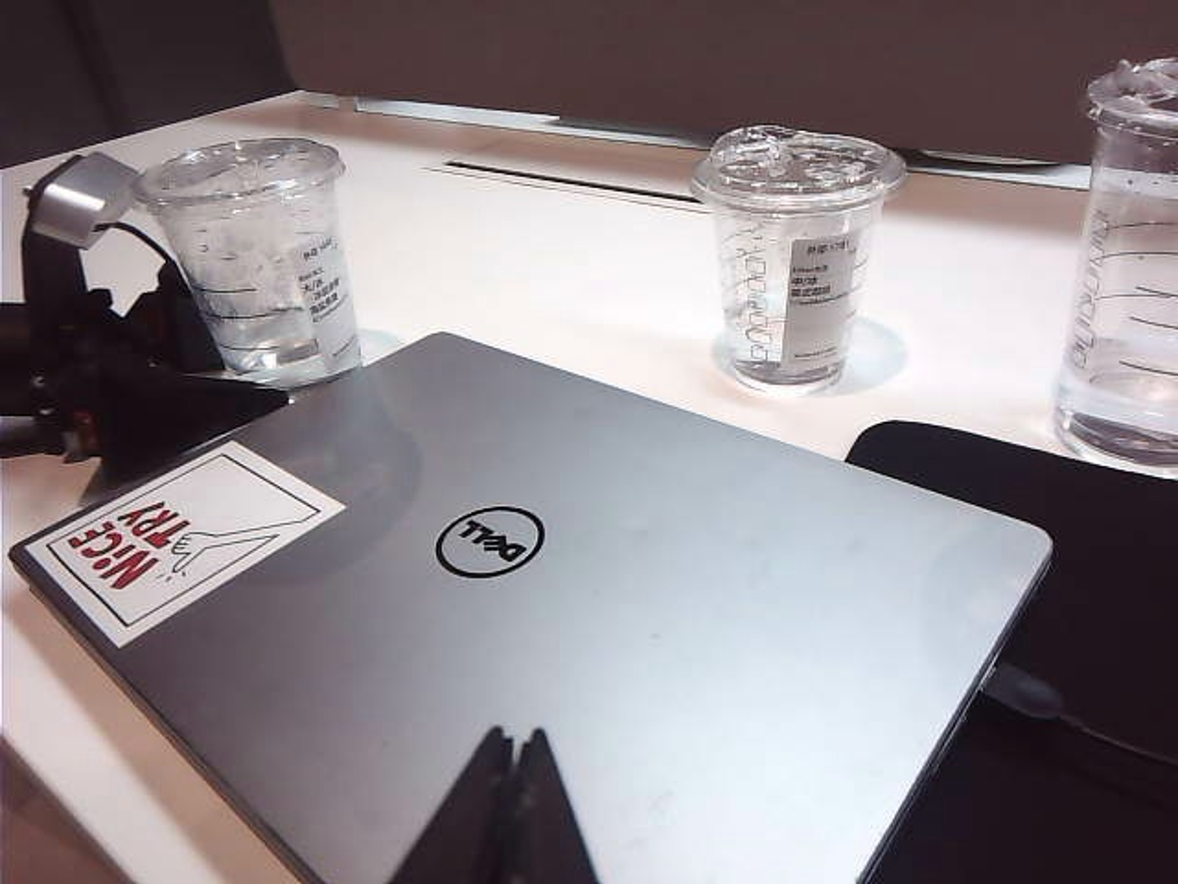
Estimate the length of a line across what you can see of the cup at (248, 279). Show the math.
True size ≈ 11.2 cm
Endpoints: (236, 143), (257, 380)
Apparent size = √((257 - 236)² + (380 - 143)²) = 238 px
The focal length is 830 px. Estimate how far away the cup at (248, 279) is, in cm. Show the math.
Depth = focal length × true size / apparent size = 830 × 11.2 / 238 = 39.1 cm
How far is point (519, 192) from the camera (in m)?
0.739
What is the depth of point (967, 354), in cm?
43.8
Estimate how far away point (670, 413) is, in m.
0.368
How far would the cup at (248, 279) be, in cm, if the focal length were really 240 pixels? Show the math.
Depth = focal length × true size / apparent size = 240 × 11.2 / 238 = 11.3 cm
